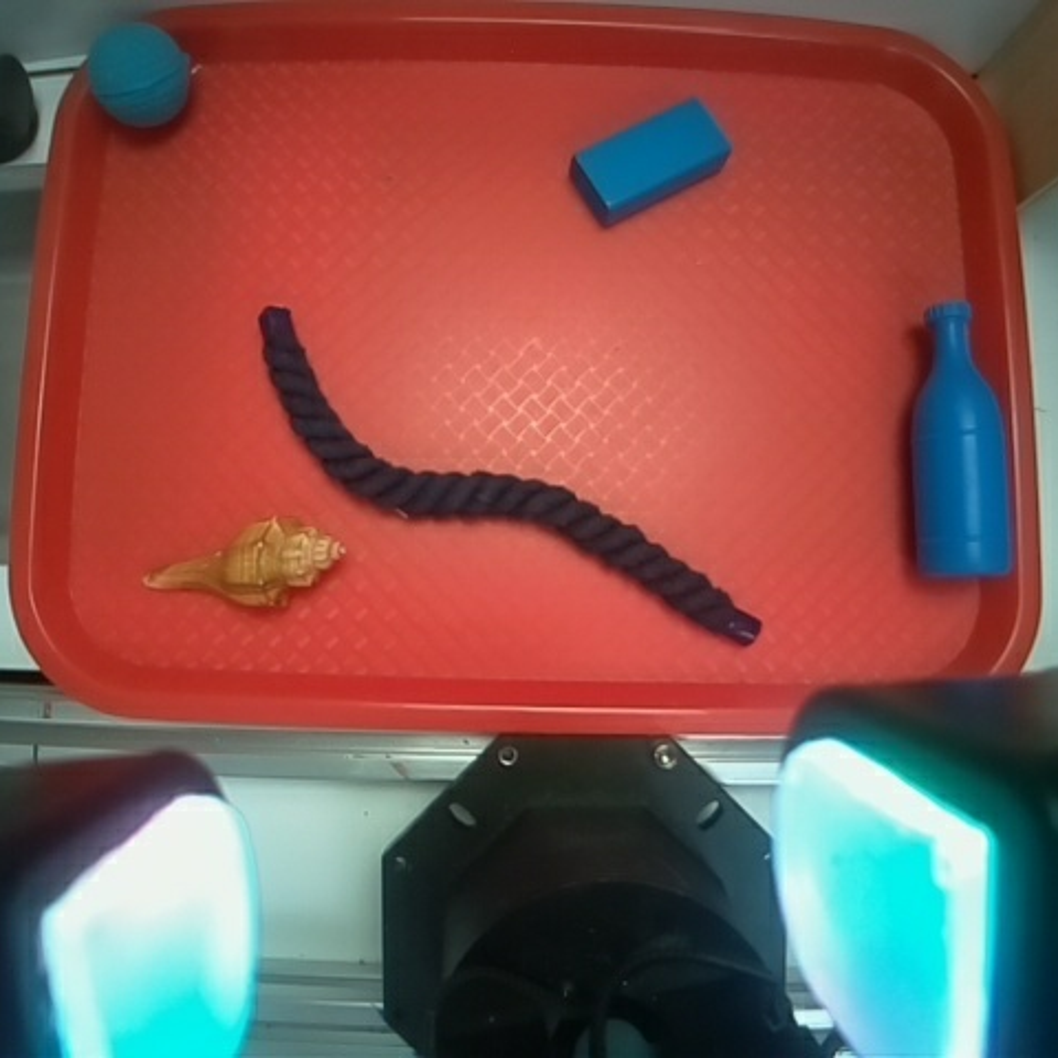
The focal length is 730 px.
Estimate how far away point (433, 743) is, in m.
0.283
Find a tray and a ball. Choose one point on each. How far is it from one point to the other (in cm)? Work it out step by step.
Tray: at (512, 199), depth ≈ 30.0 cm
Ball: at (142, 73), depth ≈ 27.6 cm
Difference in the image plane ≈ 15.6 cm
Depth difference = 30.0 − 27.6 = 2.4 cm
Total distance = √(difference in the image plane² + depth difference²) = √(15.6² + 2.4²) = 15.8 cm
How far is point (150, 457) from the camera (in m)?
0.290
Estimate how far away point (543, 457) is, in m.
0.291
